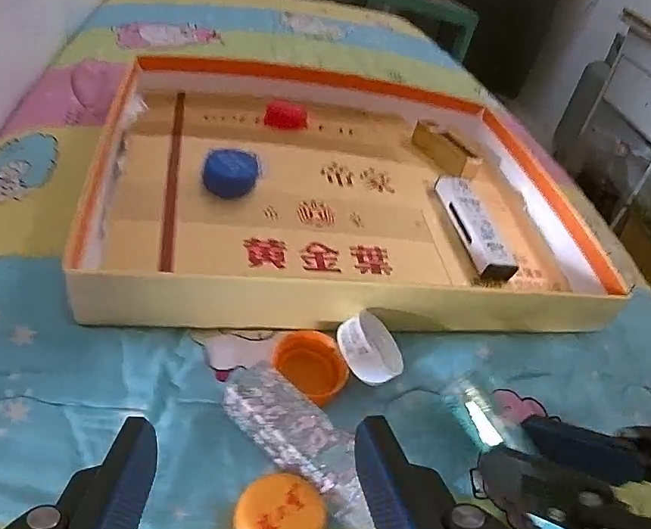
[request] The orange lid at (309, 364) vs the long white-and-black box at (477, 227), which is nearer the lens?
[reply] The orange lid.
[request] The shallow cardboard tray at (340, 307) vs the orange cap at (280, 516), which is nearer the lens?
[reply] The orange cap.
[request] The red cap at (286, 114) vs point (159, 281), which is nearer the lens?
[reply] Point (159, 281).
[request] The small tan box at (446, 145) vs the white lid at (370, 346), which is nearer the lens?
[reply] The white lid.
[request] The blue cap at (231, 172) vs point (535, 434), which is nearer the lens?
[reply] Point (535, 434).
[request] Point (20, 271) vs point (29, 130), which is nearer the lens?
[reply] Point (20, 271).
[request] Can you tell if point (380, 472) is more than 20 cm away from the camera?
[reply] No.
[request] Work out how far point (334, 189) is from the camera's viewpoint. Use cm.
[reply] 27.6 cm.
